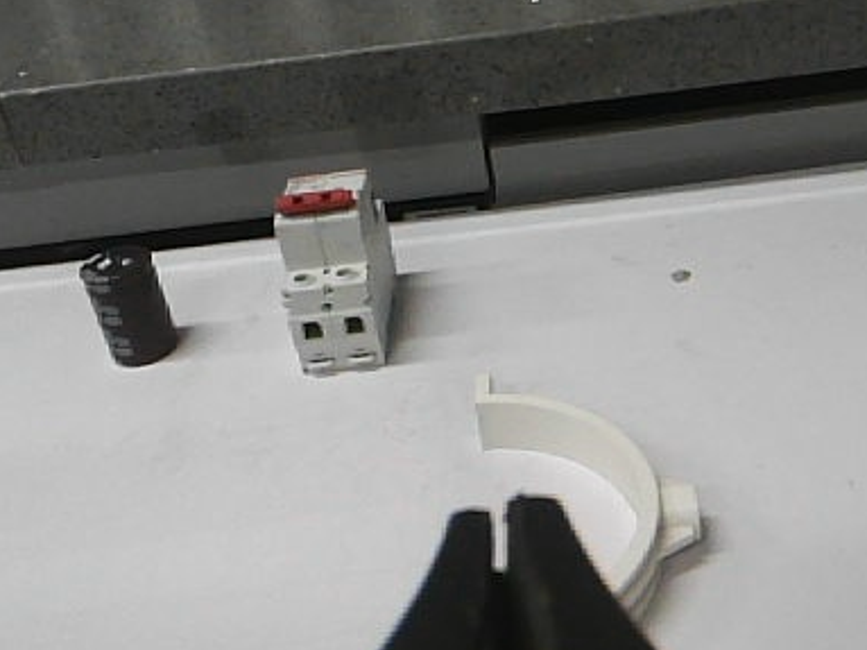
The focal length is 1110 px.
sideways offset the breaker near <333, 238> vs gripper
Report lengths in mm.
left 71 millimeters
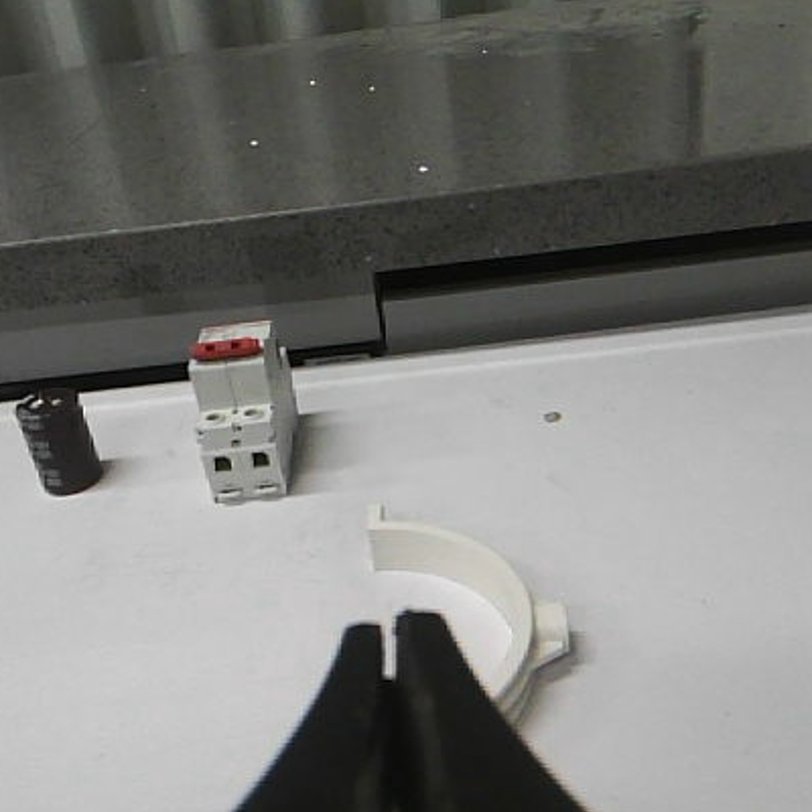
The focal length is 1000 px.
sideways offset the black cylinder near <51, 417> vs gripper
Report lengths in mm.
left 164 millimeters
